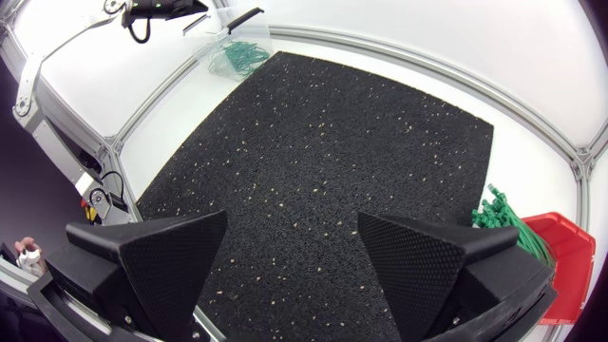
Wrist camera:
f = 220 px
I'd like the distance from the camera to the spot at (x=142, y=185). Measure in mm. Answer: ~470 mm
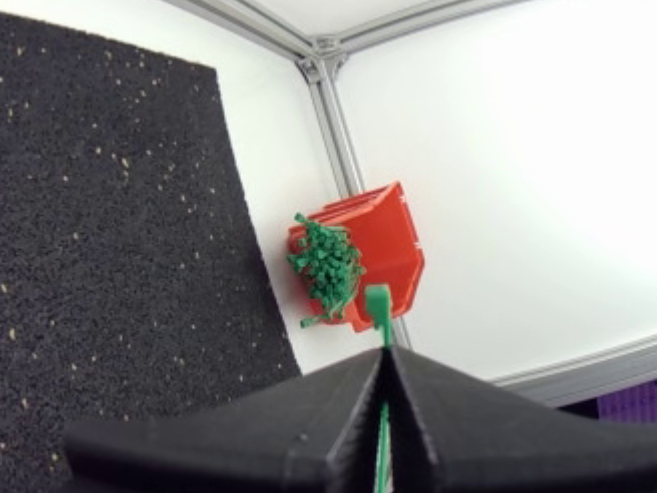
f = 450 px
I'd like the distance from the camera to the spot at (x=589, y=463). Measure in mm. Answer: ~35 mm
